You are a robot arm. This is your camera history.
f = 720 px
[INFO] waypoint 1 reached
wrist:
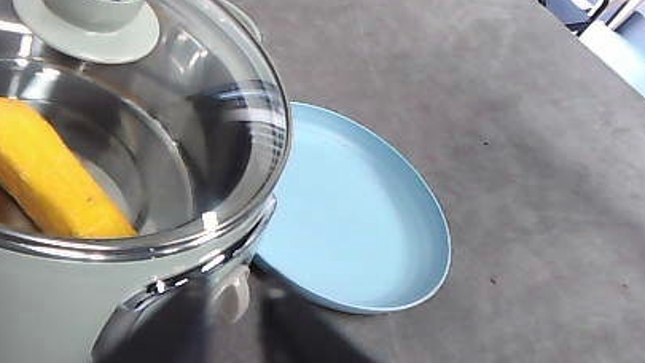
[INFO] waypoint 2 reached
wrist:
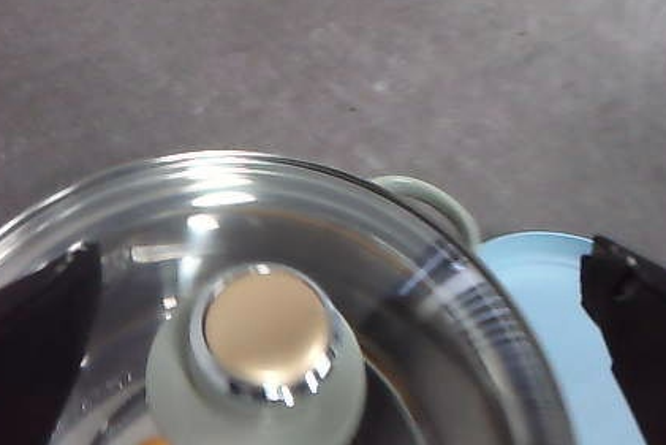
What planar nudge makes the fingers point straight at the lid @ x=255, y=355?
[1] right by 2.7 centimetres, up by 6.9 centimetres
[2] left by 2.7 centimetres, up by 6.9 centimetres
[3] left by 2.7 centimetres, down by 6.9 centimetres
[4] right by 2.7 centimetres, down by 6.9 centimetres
3
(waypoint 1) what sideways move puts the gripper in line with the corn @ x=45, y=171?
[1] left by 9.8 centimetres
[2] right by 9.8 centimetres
1
